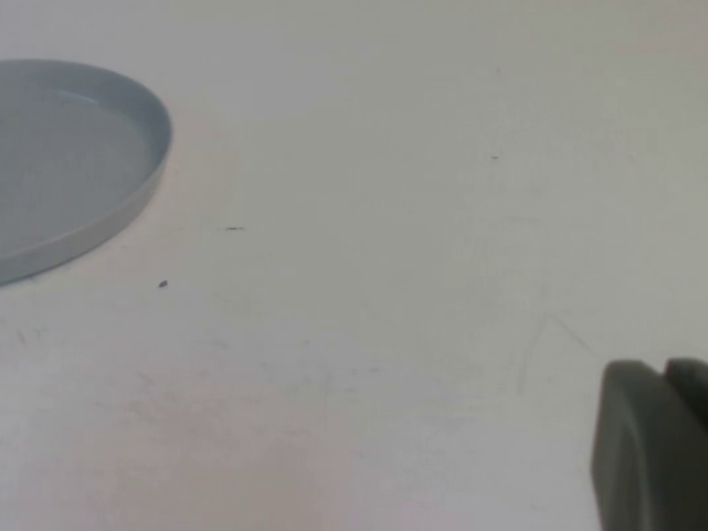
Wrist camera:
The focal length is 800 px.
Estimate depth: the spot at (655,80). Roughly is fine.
47 centimeters.
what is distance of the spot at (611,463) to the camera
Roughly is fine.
10 centimeters.
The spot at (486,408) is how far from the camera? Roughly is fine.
28 centimeters.
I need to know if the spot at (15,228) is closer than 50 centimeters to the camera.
Yes.
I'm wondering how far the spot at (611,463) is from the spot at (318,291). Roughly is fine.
22 centimeters.
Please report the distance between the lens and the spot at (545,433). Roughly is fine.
27 centimeters.
